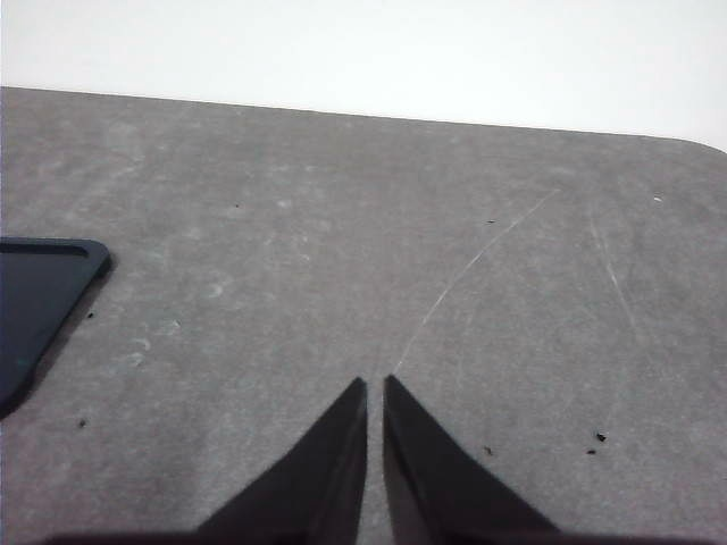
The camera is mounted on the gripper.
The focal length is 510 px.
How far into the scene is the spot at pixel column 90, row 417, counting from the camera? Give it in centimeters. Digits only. 25.1
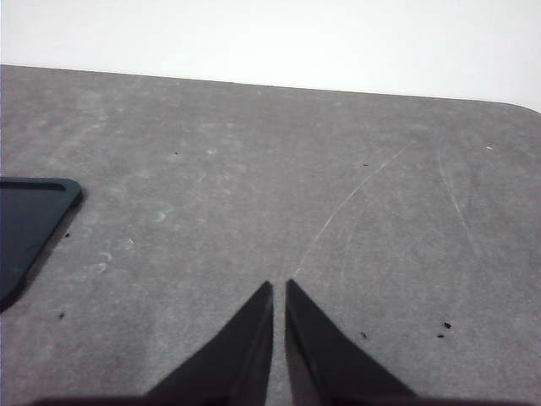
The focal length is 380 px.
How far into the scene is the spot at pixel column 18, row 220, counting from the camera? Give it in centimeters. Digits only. 31.6
